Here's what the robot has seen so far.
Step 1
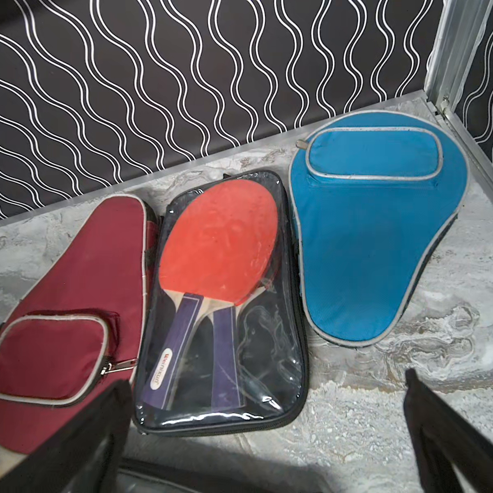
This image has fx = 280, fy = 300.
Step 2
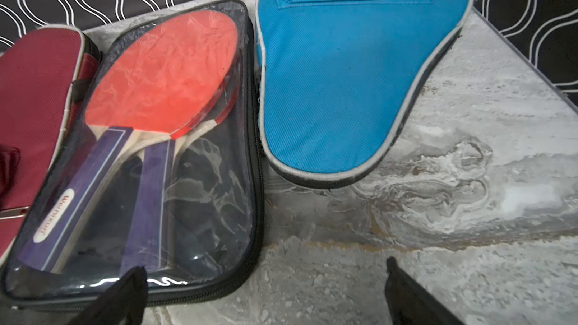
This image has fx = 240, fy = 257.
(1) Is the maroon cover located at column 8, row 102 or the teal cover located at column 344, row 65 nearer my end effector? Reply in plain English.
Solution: The teal cover is the nearer one.
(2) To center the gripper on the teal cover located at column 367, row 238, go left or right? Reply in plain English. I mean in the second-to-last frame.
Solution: Right, no doubt.
